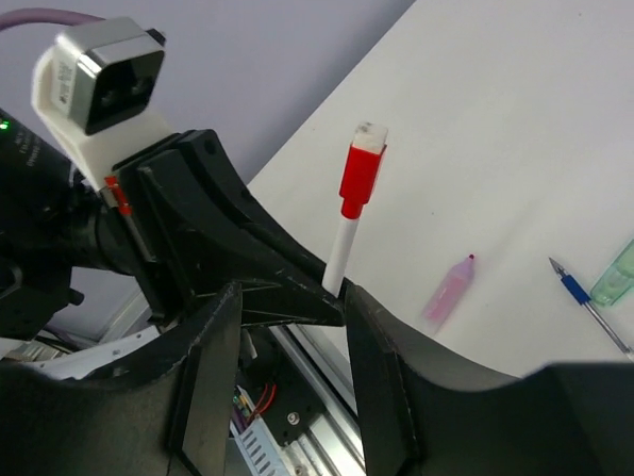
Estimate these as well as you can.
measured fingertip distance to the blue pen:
356 millimeters.
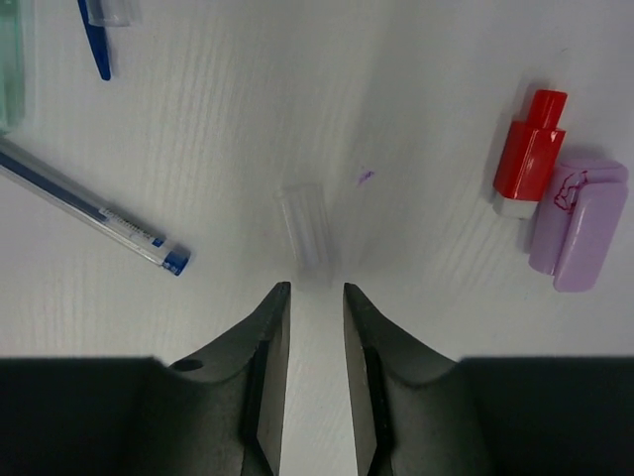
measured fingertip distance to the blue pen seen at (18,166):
117 millimeters.
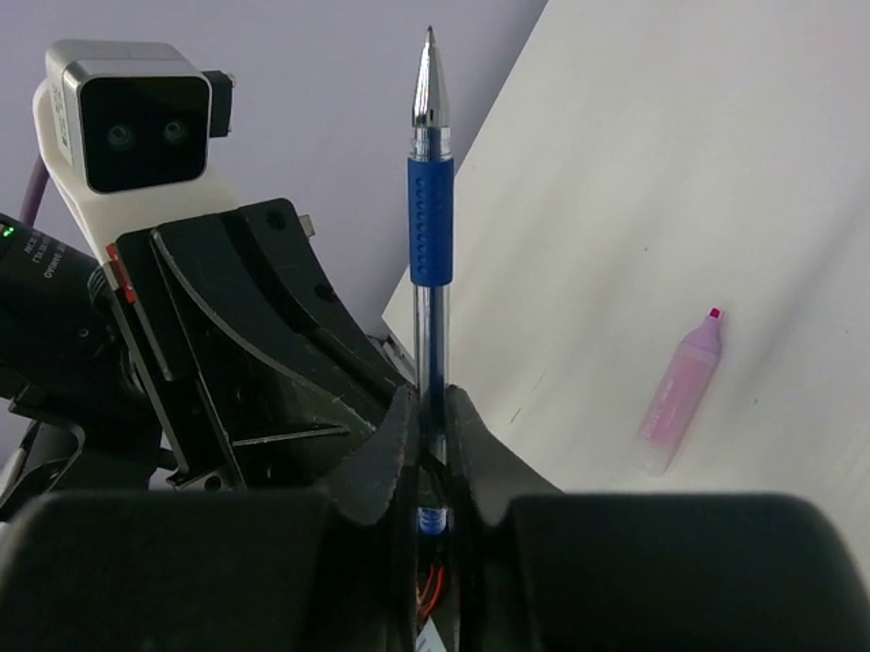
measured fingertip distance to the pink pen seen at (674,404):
208 millimeters.
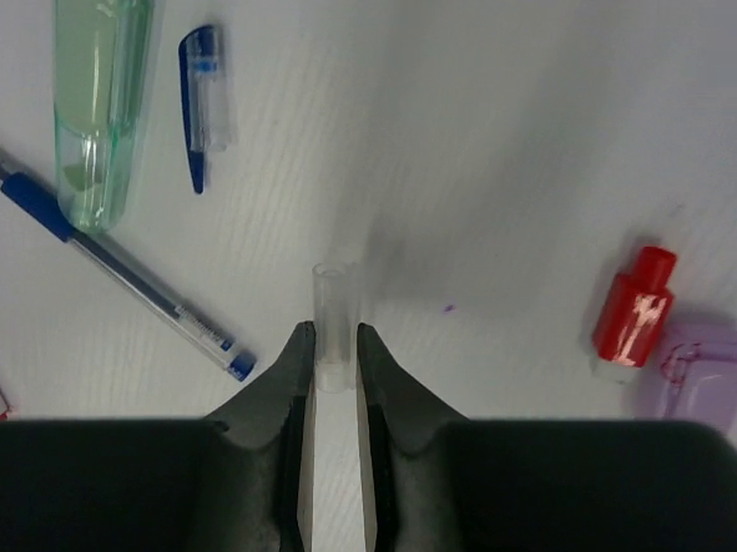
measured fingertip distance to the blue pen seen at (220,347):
58 millimeters.
